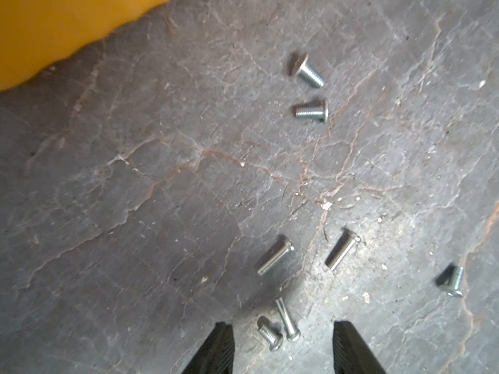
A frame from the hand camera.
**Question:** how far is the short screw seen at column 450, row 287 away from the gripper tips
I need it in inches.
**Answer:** About 4.3in straight-line.

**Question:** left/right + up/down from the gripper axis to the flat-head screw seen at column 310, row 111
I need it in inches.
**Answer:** Shift 0.6in right and 2.9in up.

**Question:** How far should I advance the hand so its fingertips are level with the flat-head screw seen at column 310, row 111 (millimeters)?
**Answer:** Close to 57mm.

